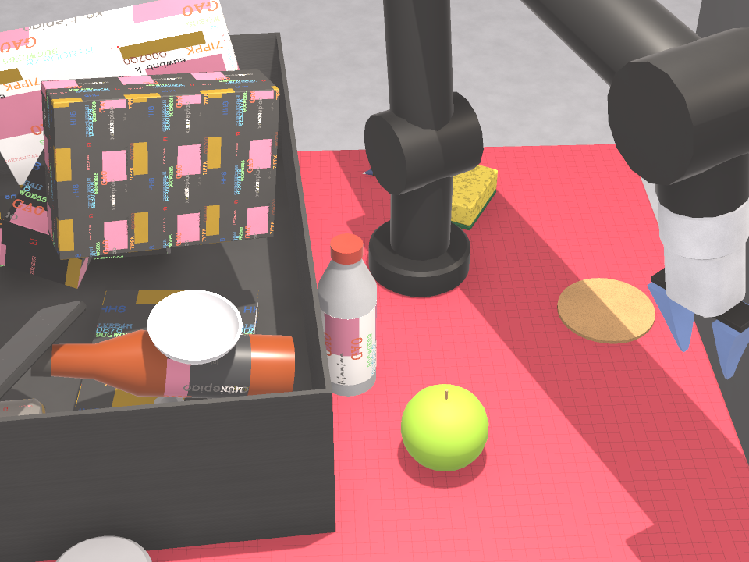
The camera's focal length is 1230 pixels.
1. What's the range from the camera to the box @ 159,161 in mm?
~1113 mm
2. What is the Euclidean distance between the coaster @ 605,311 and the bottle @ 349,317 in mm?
~312 mm
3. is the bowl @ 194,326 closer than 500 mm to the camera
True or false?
False
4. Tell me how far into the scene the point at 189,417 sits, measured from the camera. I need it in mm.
~967 mm
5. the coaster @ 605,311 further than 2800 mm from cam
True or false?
False
